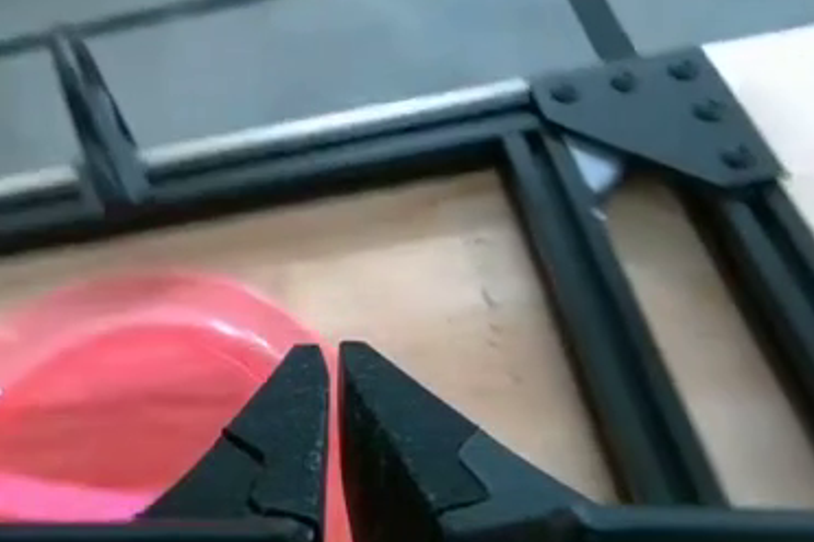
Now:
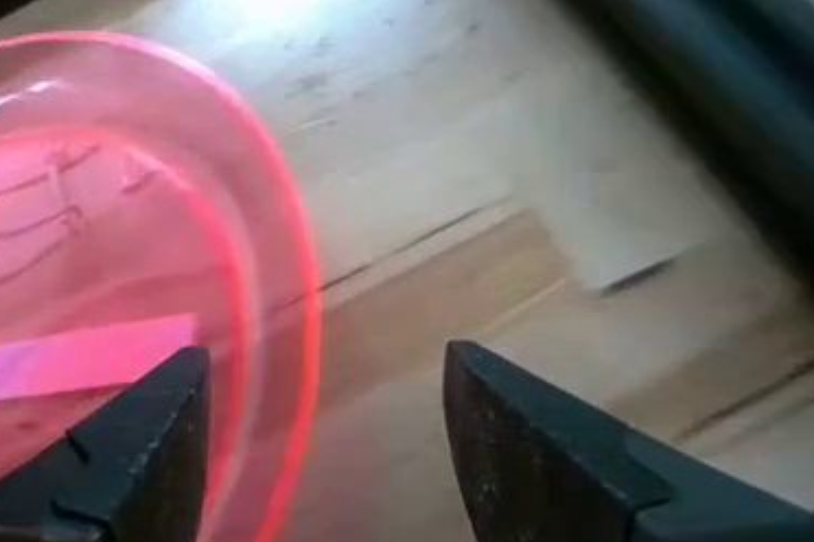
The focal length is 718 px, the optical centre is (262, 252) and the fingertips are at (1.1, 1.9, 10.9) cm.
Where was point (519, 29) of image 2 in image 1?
[547, 391]
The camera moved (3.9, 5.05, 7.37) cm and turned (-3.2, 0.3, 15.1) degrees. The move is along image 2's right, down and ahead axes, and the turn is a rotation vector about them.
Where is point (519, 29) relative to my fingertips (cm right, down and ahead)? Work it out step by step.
Same point in image 1: (547, 391)
Lens distortion: small
Without the rotation = (547, 391) rotated by (3.2, -0.3, -15.1) degrees = (562, 272)
Disparity in y = 272 - 29 = 243 px
Pixels from centre = 272 - 252 = 20 px
Depth = (focal length * move down - pixels from centre * move ahead) / disparity = (718 * 5.05 - 20 * 7.37) / 243 = (3625.9 - 147.4) / 243 = 3478.5 / 243 = 14.3 cm
Right of the camera = (x - centre x) * depth / focal length = (519 - 262) * 14.3 / 718 = 5.1 cm
Down from the camera = (y - centre y) * depth / focal length = (29 - 252) * 14.3 / 718 = -4.4 cm
From the fingertips = (right, down, depth) - fingertips = (5.1, -4.4, 14.3) - (1.1, 1.9, 10.9) = (4.0, -6.3, 3.4) cm
Between the fingers? no
